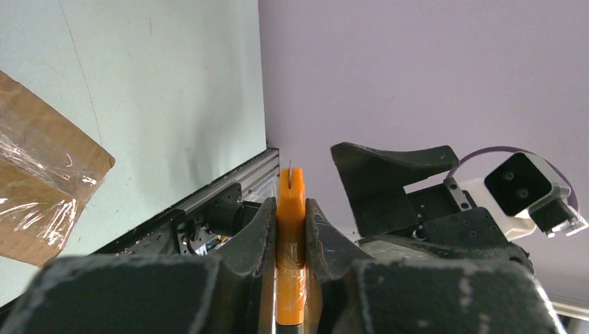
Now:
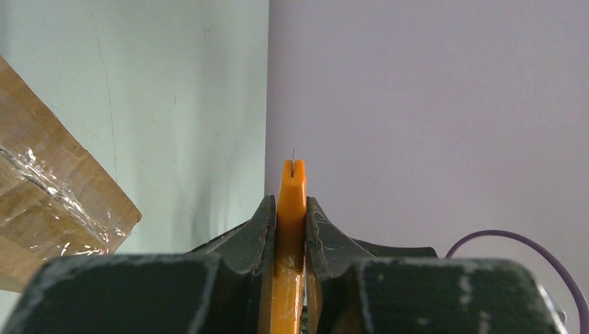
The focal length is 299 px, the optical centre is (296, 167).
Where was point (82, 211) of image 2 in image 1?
[28, 159]
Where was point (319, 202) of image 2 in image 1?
[324, 136]
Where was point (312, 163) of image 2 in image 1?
[315, 94]
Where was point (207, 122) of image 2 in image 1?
[193, 53]
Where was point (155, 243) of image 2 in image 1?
[154, 187]
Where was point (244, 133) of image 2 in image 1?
[237, 65]
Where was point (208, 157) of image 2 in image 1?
[200, 93]
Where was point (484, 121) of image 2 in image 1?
[508, 33]
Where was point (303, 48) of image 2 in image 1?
out of view
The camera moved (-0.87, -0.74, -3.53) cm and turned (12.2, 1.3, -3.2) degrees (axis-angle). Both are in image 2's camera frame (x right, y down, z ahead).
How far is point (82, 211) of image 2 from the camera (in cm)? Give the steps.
Match in image 1: (28, 159)
Lens distortion: small
Without the rotation = (28, 159) rotated by (-12.2, -1.3, 3.2) degrees = (11, 208)
Shift in x = 11 − 82 = -71 px
Pixels from centre = 11 − 296 = -285 px
Depth = (focal length × move right − pixels from centre × move ahead) ÷ shift = (299 × (-0.87) − (-285) × (-3.53)) ÷ (-71) = (-260.13 − 1006.05) ÷ (-71) = -1266.18 ÷ (-71) = 17.8 cm
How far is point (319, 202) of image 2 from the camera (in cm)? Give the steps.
Match in image 1: (324, 136)
Lens distortion: small
Without the rotation = (324, 136) rotated by (-12.2, -1.3, 3.2) degrees = (317, 201)
Shift in x = 317 − 319 = -2 px, too small to triangulate
Depth by eye ≈ 80.1 cm
